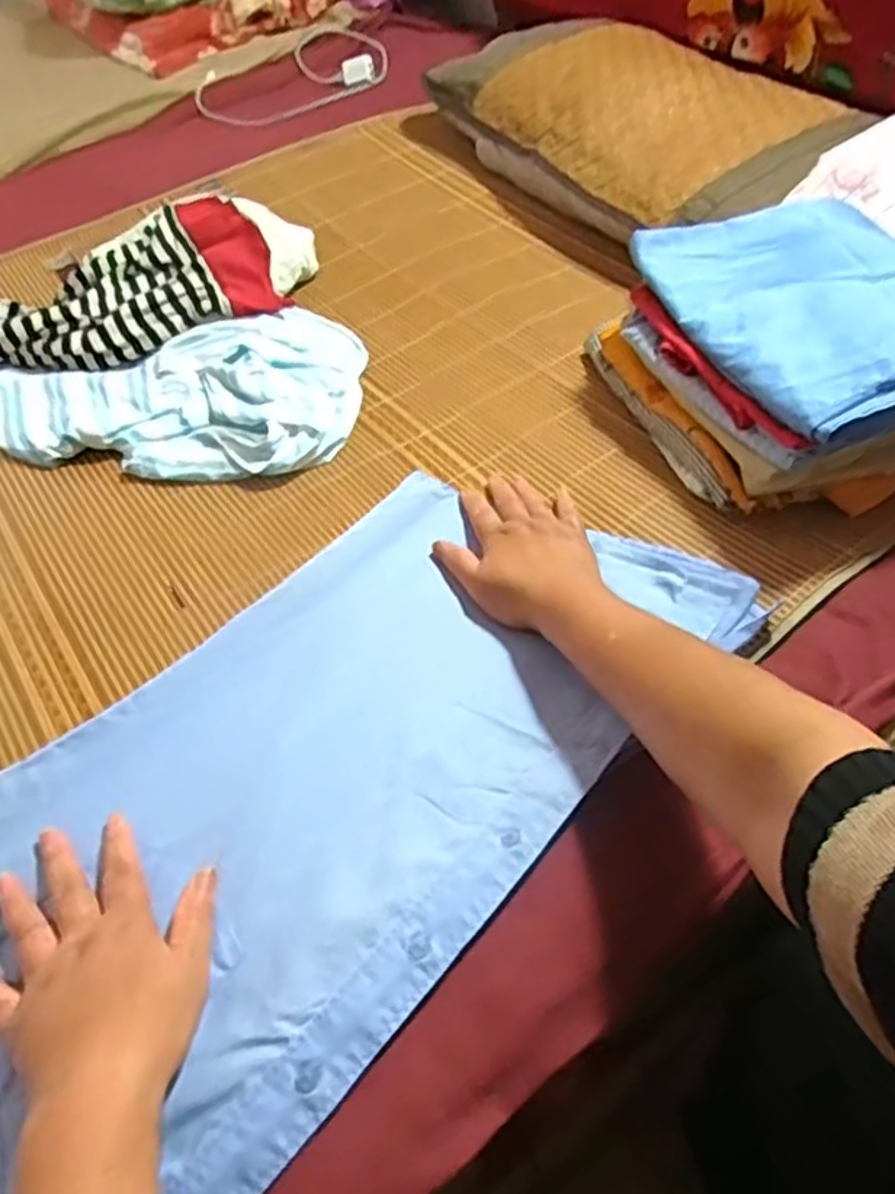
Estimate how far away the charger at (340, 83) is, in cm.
133.6
